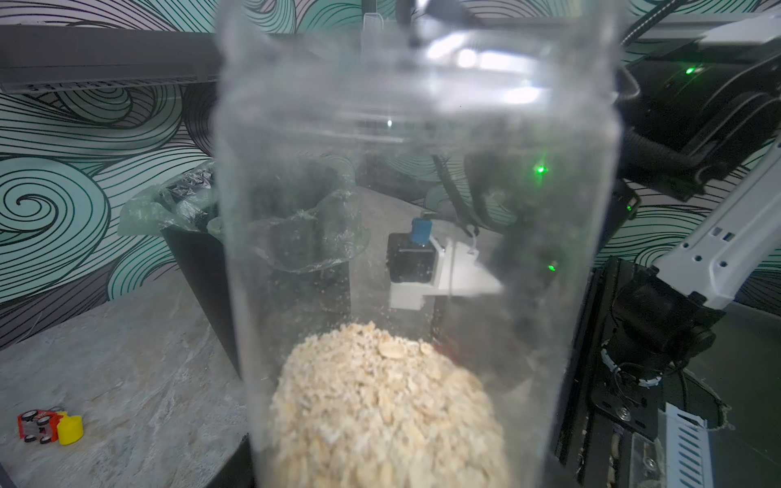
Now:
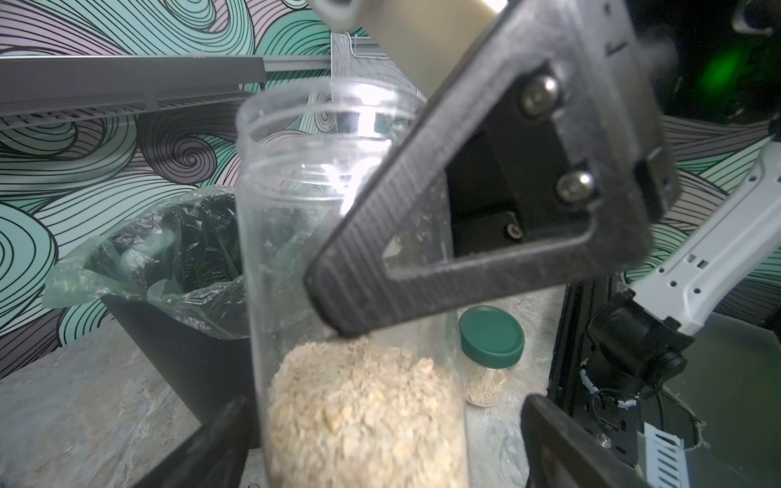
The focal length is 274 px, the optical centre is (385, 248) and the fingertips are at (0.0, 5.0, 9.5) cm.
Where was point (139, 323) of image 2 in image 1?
[195, 258]
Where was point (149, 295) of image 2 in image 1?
[209, 227]
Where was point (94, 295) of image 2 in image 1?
[163, 223]
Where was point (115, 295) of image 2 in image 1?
[178, 226]
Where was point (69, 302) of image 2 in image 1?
[141, 228]
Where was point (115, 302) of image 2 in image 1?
[178, 234]
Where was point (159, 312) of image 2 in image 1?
[216, 245]
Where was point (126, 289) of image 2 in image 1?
[187, 223]
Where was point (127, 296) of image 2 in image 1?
[188, 229]
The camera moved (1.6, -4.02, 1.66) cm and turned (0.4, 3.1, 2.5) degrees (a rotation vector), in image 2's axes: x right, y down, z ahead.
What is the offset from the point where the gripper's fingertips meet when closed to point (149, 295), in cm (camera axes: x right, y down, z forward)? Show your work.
Match in image 1: (209, 227)
Lens distortion: small, but non-square pixels can throw off triangulation
Depth: about 20.2 cm
Right of the camera: about -17.4 cm
Down from the camera: about 3.2 cm
From the fingertips = (right, down, depth) - fingertips = (-17.4, 3.2, 20.2) - (0.0, 5.0, 9.5) = (-17.4, -1.8, 10.7) cm
If I closed now, would that point be between the fingertips? no
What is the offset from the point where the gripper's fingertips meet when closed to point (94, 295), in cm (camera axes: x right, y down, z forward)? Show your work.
Match in image 1: (163, 223)
Lens distortion: small, but non-square pixels can throw off triangulation
Depth: about 19.9 cm
Right of the camera: about -21.2 cm
Down from the camera: about 3.1 cm
From the fingertips = (right, down, depth) - fingertips = (-21.2, 3.1, 19.9) - (0.0, 5.0, 9.5) = (-21.2, -1.9, 10.4) cm
If I closed now, would that point be between the fingertips? no
